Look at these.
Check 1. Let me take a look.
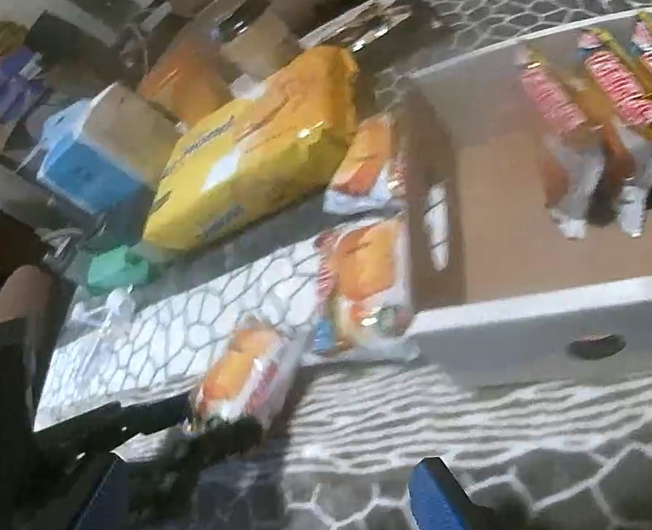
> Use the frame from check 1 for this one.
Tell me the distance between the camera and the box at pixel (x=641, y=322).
5in
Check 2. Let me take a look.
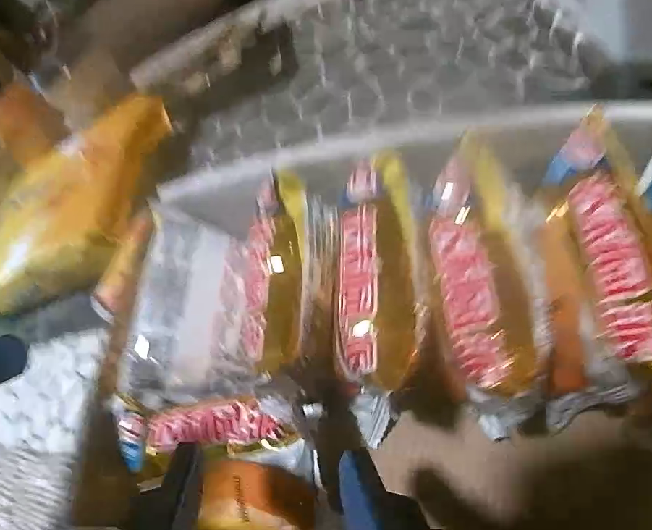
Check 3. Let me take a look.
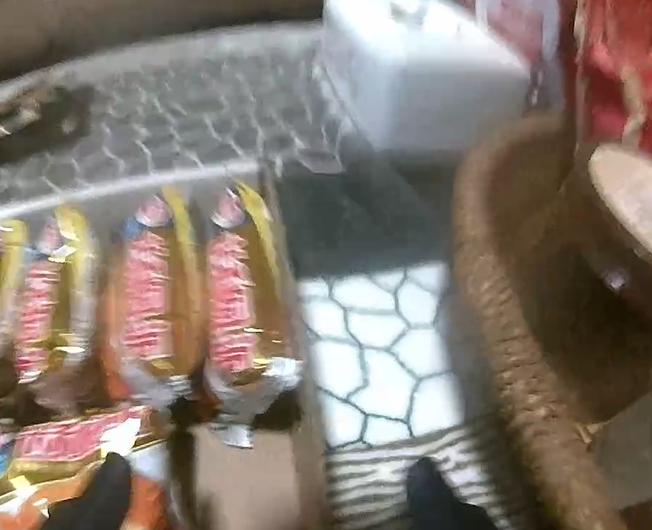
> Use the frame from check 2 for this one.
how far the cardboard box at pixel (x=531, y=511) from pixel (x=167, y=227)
8in
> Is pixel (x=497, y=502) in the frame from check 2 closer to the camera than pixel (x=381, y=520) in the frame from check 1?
yes
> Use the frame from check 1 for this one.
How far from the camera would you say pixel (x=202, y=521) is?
10in
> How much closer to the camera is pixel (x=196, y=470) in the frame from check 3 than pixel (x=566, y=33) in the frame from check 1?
1in
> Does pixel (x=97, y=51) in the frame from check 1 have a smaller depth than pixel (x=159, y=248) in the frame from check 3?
no
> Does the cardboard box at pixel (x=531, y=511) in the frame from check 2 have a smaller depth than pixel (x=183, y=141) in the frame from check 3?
yes
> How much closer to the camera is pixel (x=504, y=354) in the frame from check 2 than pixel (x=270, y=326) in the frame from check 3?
2in
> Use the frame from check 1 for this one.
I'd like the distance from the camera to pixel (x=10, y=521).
5in
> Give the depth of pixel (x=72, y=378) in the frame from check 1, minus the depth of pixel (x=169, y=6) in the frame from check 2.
-16in
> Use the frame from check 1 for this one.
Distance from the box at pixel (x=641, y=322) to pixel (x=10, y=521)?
11in
